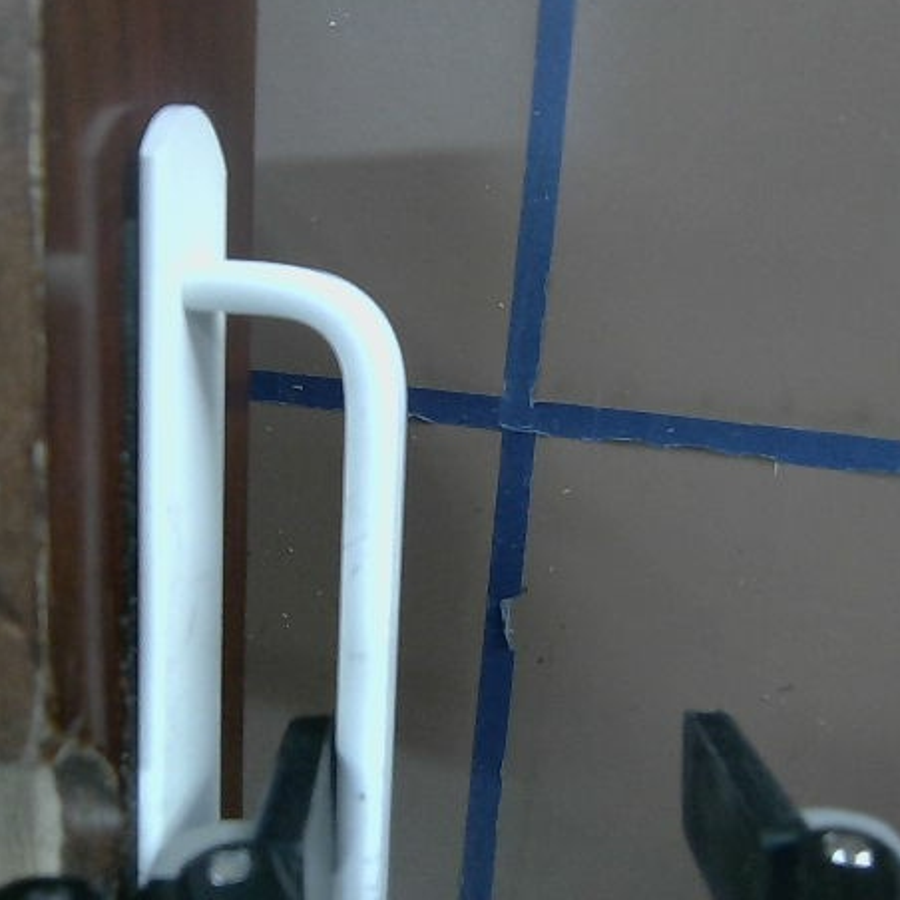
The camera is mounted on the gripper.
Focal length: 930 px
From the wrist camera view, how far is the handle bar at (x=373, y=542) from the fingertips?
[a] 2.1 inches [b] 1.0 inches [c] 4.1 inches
a
